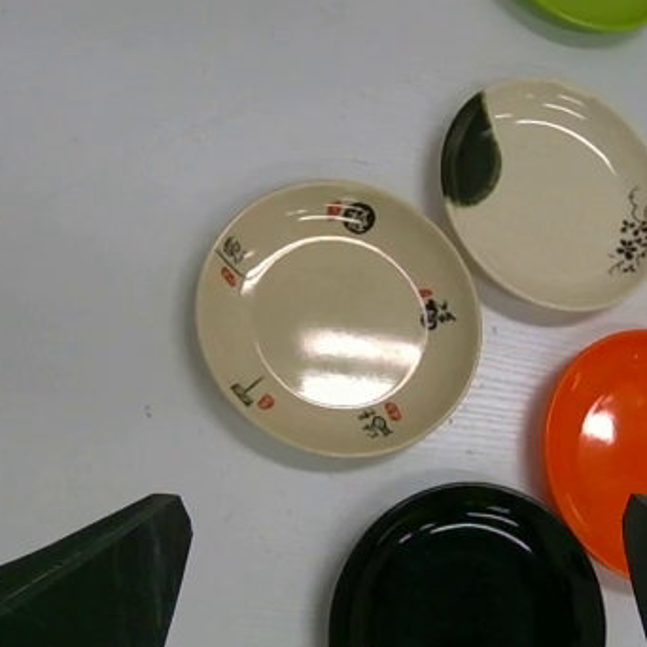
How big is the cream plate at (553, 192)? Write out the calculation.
True size ≈ 15.0 cm
Edges: (464, 106), (640, 281)
Apparent size = √((640 - 464)² + (281 - 106)²) = 248 px
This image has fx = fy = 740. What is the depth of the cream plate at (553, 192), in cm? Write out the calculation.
Depth = focal length · true size / apparent size = 740 · 15.0 / 248 = 44.8 cm
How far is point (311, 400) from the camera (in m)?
0.384
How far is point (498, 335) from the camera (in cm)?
42.8
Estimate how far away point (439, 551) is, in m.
0.380
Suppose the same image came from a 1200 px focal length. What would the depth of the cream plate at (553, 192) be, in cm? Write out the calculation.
Depth = focal length · true size / apparent size = 1200 · 15.0 / 248 = 72.6 cm
